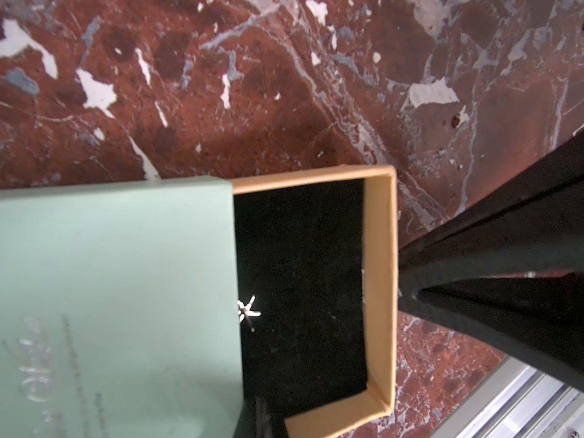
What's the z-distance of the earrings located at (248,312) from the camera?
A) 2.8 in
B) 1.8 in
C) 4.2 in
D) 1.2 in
C
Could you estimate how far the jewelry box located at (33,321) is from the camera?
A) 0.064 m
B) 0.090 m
A
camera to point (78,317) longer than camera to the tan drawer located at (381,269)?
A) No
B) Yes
A
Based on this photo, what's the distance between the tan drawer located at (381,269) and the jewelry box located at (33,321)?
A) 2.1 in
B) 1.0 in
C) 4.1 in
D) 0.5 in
C
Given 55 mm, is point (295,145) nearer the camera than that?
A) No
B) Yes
A
